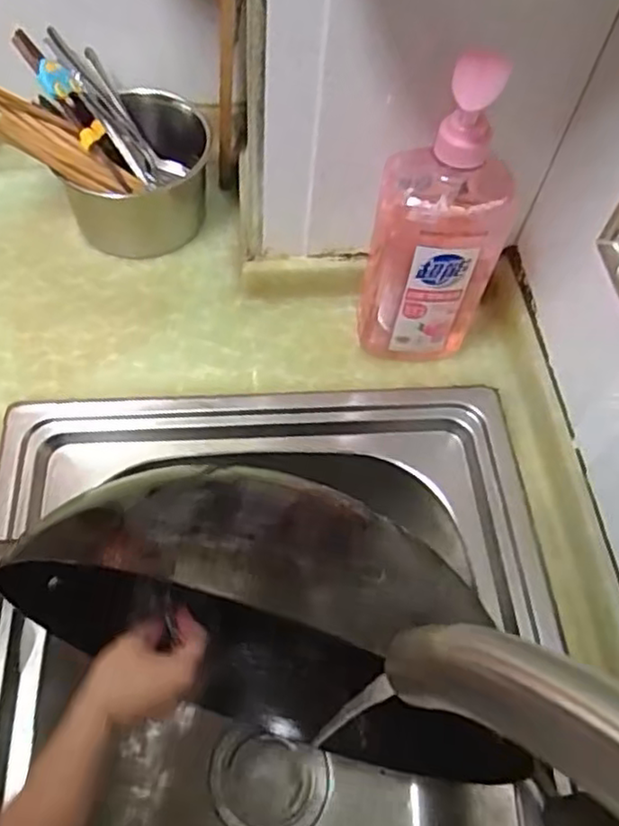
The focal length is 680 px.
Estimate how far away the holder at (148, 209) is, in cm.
68.4
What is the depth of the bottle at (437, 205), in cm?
51.6
